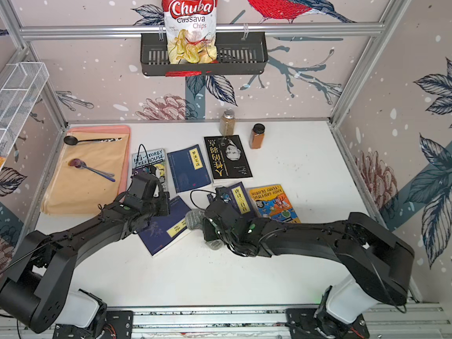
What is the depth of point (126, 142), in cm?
114.4
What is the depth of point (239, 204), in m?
0.952
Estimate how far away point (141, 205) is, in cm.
69.7
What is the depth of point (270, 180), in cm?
102.8
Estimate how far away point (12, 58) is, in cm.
92.8
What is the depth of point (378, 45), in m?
0.969
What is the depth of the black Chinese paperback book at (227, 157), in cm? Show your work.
Opposite edges: (209, 161), (245, 153)
True size ≈ 14.5 cm
Apparent size = sqrt((245 - 209)^2 + (161 - 153)^2) = 37 px
Focal length ≈ 290 px
Distance from the camera = focal length * true size / apparent size = 290 * 14.5 / 37 = 113.6 cm
